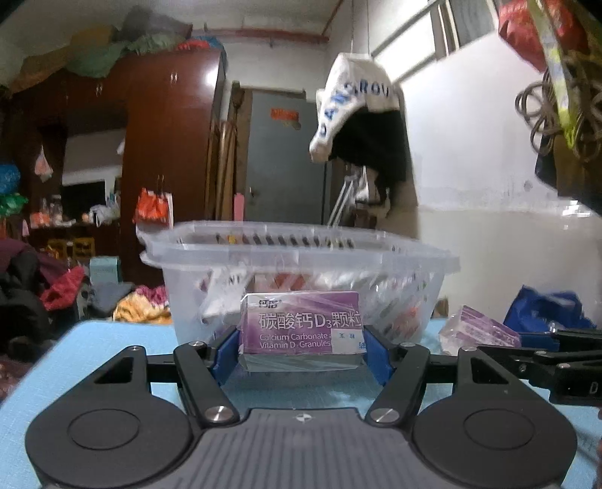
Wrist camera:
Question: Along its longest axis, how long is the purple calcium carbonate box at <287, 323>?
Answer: roughly 6.1 centimeters

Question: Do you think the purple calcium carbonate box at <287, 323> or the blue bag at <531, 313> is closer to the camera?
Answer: the purple calcium carbonate box

